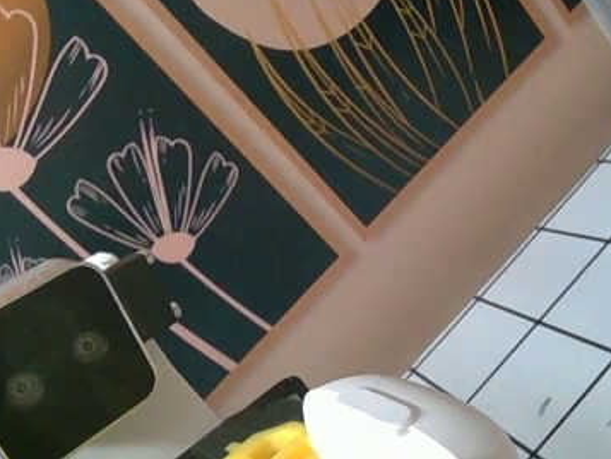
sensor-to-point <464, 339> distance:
65 centimetres
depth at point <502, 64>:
77 centimetres
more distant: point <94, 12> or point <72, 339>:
point <94, 12>
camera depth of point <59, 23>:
62 centimetres
